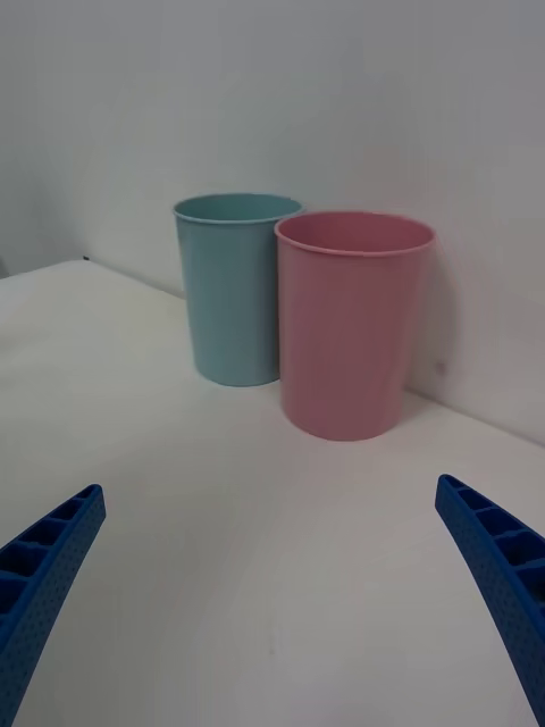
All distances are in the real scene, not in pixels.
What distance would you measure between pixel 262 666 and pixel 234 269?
1.255 feet

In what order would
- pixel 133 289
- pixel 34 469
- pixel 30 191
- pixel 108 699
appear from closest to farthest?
pixel 108 699 → pixel 34 469 → pixel 133 289 → pixel 30 191

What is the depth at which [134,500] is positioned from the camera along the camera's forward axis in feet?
1.435

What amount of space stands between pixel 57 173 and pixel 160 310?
0.472m

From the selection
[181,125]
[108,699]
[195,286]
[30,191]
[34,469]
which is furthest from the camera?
[30,191]

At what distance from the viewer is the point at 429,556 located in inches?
15.15

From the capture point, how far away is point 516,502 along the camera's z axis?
1.426 feet

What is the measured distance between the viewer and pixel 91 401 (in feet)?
1.892

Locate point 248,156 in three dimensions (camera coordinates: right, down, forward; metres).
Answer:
(-0.028, -0.295, 0.623)

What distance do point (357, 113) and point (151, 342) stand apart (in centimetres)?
43.5

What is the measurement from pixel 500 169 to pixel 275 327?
29.5cm

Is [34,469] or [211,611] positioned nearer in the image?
[211,611]

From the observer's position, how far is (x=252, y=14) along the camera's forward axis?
533mm

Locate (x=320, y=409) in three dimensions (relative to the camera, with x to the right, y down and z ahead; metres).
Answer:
(0.059, 0.048, 0.500)

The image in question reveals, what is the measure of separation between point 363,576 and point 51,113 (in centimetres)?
103.5

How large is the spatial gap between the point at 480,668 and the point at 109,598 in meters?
0.280

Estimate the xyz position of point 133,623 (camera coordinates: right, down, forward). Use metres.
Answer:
(-0.102, 0.195, 0.335)

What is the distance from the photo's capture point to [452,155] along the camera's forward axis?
45.1 cm

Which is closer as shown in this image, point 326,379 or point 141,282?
point 326,379

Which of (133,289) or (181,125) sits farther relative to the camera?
(133,289)

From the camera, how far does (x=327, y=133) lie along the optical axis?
53.1cm

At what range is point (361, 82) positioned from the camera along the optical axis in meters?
0.481

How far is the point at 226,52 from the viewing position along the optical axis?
22.78 inches
